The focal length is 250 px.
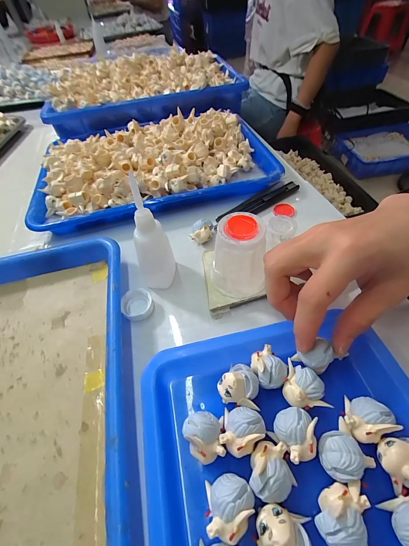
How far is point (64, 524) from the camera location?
5.91 inches

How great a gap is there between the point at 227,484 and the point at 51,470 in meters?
0.118

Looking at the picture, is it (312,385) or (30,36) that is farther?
(30,36)

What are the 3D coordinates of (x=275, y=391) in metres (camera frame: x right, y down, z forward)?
(0.050, 0.084, 0.177)

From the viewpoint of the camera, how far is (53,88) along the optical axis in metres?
0.450

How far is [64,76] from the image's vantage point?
0.475 metres

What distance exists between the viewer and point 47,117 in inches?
16.47

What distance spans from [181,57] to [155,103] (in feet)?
0.583

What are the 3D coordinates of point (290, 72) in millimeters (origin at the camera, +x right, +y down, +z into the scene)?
(315, -727, 913)

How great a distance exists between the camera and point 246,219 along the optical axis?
209 millimetres

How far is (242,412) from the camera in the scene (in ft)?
0.535

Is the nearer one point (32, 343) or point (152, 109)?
point (32, 343)

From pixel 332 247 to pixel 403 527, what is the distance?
5.93 inches

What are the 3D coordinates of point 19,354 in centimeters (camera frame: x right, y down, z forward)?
(-16.2, 7.2, 22.1)

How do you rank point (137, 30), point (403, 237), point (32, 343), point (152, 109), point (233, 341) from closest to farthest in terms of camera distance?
point (403, 237), point (233, 341), point (32, 343), point (152, 109), point (137, 30)

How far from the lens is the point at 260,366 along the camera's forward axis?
17.7 centimetres

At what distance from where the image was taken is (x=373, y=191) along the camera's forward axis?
5.236 ft

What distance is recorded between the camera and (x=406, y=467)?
0.135 metres

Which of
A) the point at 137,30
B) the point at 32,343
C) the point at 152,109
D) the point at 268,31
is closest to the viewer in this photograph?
the point at 32,343

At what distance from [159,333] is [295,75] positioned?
110.4 cm

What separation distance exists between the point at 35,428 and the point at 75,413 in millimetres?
28

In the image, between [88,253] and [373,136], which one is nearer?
[88,253]

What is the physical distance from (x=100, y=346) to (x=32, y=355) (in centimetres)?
6.0
